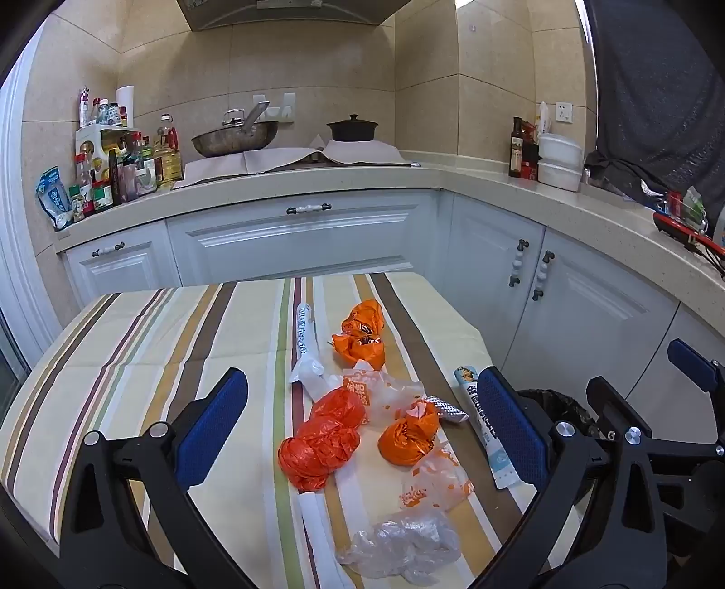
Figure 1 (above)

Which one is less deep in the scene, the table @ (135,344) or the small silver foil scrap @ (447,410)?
small silver foil scrap
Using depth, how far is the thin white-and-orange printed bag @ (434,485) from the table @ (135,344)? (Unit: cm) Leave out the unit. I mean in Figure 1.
44.2
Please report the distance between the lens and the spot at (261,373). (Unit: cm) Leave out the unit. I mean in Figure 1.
30.1
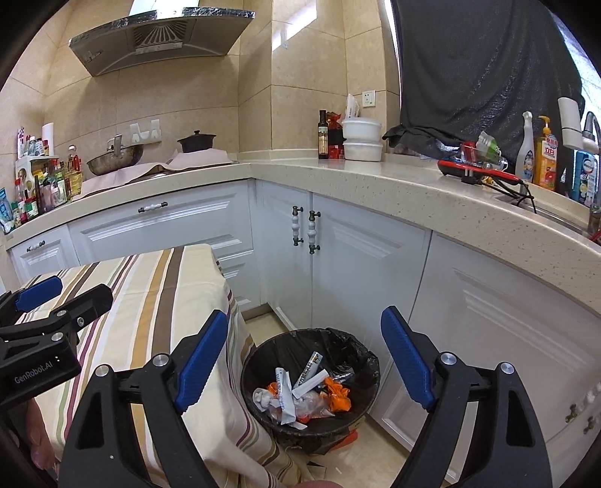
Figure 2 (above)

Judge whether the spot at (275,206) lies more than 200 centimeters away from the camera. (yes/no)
No.
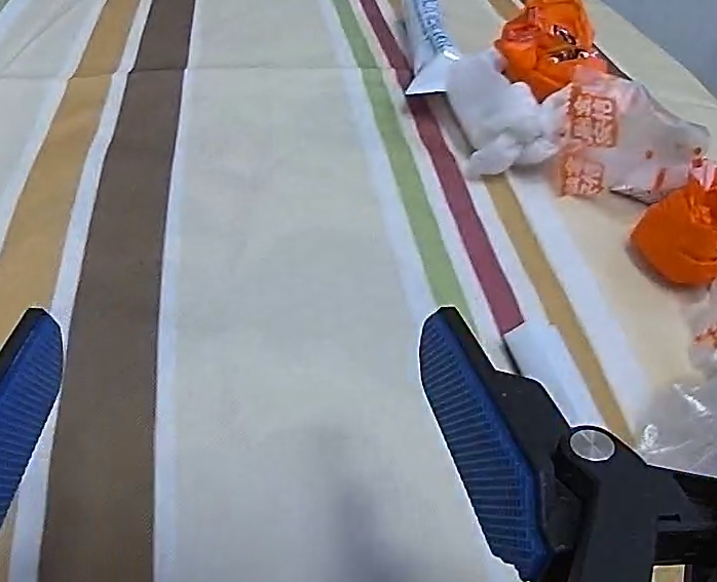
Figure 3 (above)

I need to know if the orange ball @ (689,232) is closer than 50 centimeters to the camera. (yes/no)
Yes.
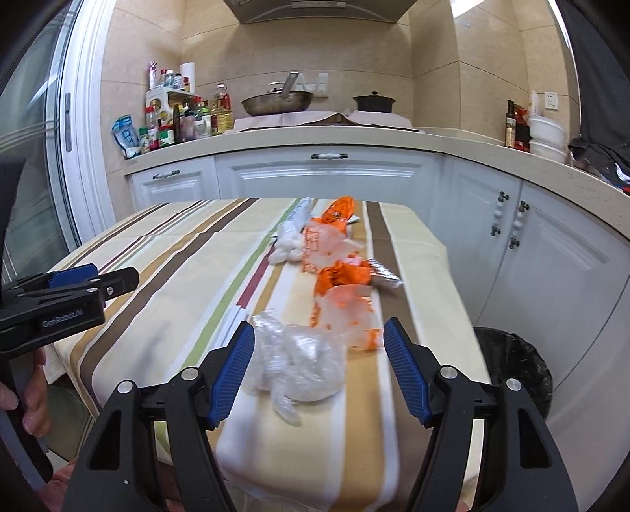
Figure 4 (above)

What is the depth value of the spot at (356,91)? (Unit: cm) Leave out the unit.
105.1
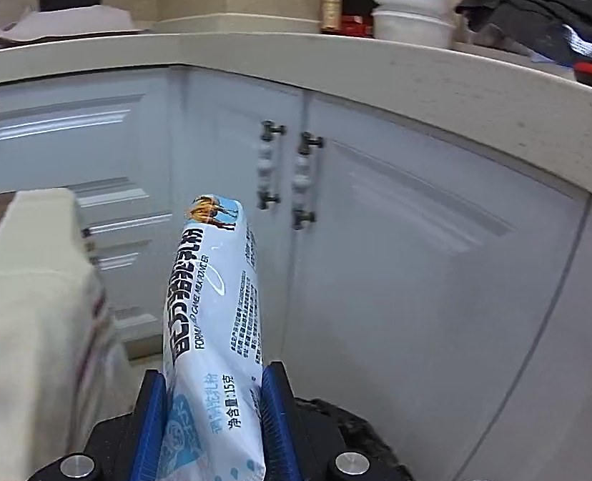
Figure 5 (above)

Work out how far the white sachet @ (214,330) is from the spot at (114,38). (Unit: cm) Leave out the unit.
73.0
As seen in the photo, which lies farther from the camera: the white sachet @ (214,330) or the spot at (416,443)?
spot at (416,443)
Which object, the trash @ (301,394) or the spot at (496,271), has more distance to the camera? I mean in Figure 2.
trash @ (301,394)
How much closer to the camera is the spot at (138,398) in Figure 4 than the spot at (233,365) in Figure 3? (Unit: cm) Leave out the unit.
13.8
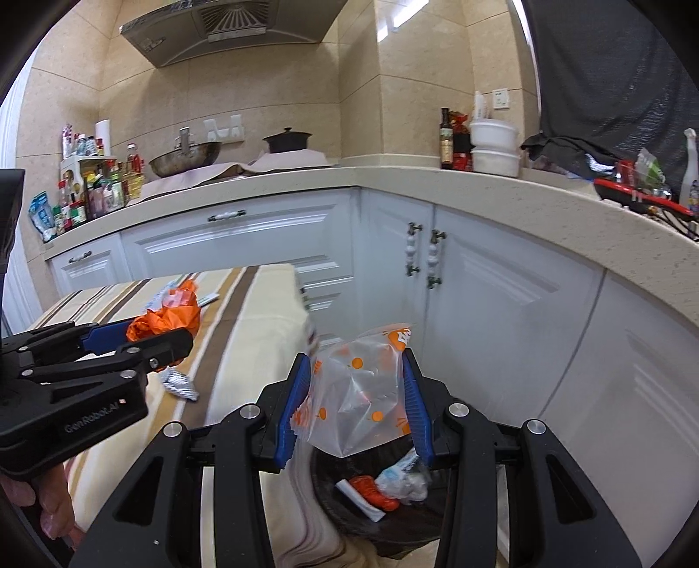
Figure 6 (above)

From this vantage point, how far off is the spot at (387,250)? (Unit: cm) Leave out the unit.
71.3
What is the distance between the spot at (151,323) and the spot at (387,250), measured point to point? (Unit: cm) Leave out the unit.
62.7
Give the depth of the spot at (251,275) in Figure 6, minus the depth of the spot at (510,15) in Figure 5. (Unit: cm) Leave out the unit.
-22.6
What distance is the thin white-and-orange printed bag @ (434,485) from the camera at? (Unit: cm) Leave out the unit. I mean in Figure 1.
16.0
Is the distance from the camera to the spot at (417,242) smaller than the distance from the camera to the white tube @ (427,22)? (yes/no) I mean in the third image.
Yes.
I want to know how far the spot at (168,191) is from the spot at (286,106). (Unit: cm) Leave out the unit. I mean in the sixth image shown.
73.8
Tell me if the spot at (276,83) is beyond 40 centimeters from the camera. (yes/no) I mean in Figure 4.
Yes.
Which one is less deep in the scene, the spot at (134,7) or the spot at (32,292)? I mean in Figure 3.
spot at (32,292)
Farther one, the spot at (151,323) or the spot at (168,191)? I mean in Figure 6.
spot at (168,191)
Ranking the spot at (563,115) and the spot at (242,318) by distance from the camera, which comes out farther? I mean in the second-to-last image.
spot at (563,115)
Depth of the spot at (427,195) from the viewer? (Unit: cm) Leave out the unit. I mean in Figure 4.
80.9
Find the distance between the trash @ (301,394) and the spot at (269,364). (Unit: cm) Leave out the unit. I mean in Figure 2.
9.9
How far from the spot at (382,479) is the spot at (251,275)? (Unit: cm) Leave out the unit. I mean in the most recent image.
42.4
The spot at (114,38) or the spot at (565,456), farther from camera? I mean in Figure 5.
spot at (114,38)
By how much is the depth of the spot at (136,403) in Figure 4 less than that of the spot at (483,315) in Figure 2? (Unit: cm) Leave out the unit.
20.9
